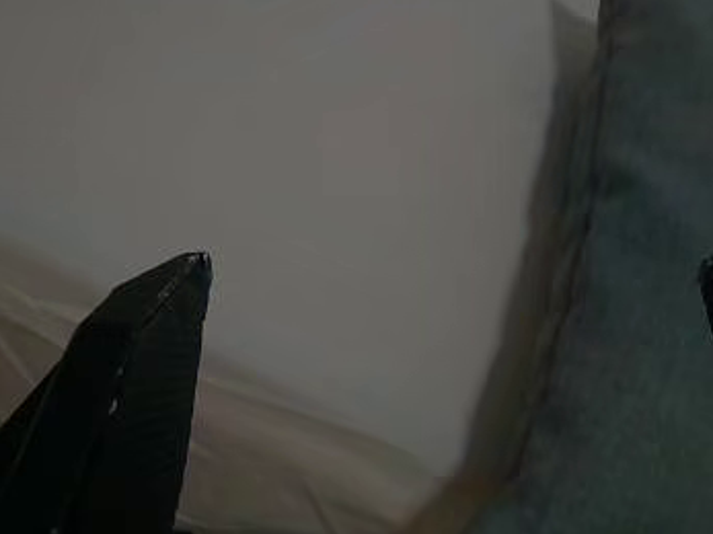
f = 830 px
[request] Work out how far the spot at x=477, y=483 is from the camera's viewpoint. Reply in plain English.
[reply] That's 369 mm.
[request] From this vantage point, how far off is the spot at x=290, y=300? Reply in plain English.
[reply] It's 397 mm away.
[request] Please compute the straight-line distance between the spot at x=508, y=286 and the spot at x=451, y=272. Reply in plain English.
[reply] Roughly 30 mm.
